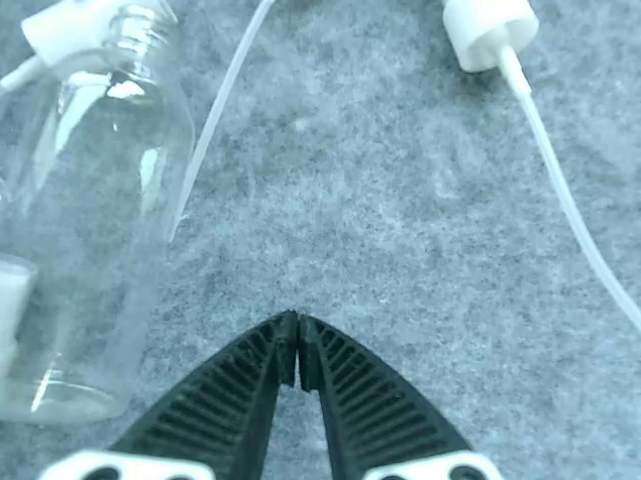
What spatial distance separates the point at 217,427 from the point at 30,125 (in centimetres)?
12.2

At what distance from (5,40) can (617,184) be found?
20.3 centimetres

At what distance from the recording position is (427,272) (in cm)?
13.3

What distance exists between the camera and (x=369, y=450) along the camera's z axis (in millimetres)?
80

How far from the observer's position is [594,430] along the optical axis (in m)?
0.123

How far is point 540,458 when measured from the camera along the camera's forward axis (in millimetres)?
123

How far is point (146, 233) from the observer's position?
0.141m

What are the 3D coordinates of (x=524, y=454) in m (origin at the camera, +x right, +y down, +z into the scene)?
(0.056, 0.059, 0.124)

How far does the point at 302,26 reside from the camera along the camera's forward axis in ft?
0.484

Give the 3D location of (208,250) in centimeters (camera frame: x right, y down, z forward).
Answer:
(-3.4, 0.3, 13.9)

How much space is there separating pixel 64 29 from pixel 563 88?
0.491 feet

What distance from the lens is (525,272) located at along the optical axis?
131mm

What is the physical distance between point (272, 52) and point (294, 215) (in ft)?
0.176

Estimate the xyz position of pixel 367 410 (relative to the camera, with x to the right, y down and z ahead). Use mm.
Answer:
(9, 33, 89)

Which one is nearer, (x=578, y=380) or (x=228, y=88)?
(x=578, y=380)

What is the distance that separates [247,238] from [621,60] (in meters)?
0.127

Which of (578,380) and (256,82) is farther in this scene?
(256,82)

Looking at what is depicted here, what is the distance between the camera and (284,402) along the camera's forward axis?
0.428 feet

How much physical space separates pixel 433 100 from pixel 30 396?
0.483ft

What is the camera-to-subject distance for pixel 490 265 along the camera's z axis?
13.2 centimetres
